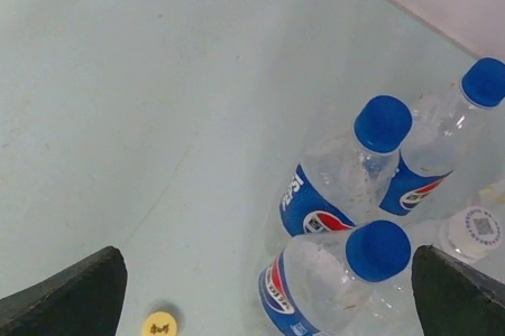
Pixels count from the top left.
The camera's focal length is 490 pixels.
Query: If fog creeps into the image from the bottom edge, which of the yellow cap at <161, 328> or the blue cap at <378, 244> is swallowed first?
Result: The yellow cap
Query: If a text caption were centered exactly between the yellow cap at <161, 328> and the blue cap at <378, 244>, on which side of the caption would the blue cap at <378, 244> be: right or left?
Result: Right
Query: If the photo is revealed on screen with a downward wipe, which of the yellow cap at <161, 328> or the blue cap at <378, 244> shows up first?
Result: The blue cap
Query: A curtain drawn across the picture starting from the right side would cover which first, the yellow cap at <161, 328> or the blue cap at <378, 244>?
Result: The blue cap
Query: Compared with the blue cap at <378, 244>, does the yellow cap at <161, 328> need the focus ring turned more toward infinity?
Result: Yes
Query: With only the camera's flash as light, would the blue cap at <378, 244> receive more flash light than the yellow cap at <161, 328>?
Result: Yes
